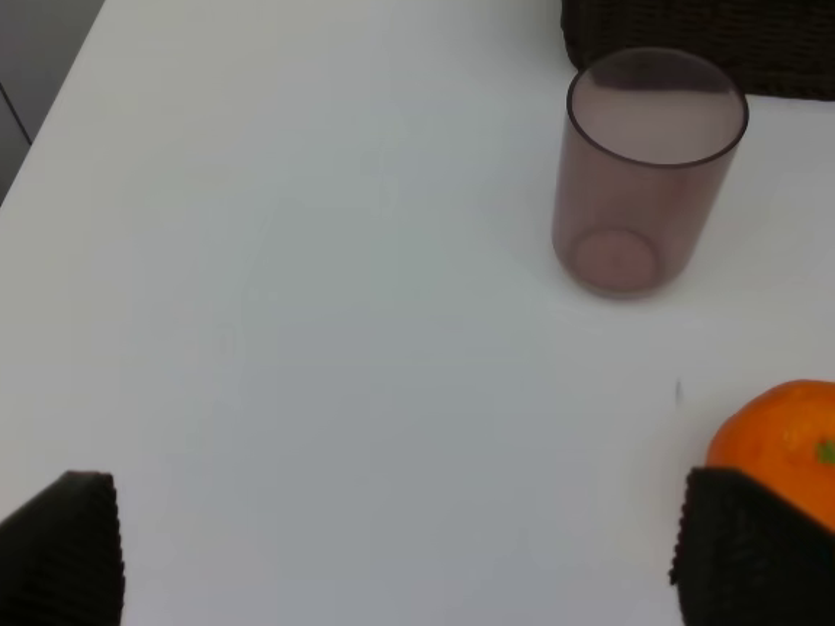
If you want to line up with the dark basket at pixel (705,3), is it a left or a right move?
Right for the dark basket at pixel (705,3).
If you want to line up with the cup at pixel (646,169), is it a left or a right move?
Right for the cup at pixel (646,169).
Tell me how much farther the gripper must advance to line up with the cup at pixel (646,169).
The cup at pixel (646,169) is 7.8 inches ahead.
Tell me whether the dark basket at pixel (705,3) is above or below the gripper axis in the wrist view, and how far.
1.4 inches up.
